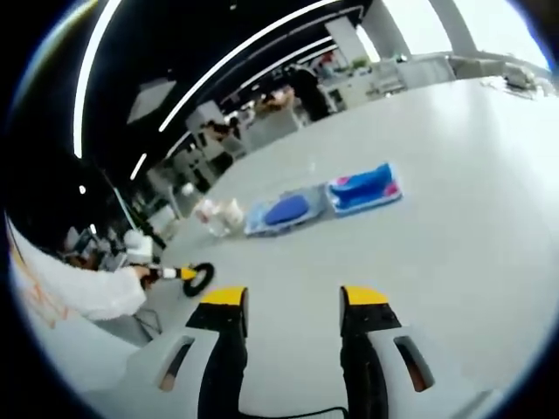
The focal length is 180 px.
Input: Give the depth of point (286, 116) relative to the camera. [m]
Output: 1.138 m
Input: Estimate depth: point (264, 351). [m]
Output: 0.189 m
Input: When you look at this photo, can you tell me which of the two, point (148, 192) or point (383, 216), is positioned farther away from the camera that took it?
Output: Point (148, 192)
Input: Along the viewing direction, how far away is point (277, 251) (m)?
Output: 0.339 m
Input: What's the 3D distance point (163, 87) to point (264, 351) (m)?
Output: 3.950 m
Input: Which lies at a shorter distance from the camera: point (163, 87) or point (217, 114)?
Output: Point (163, 87)
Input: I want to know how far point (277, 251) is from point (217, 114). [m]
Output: 4.863 m
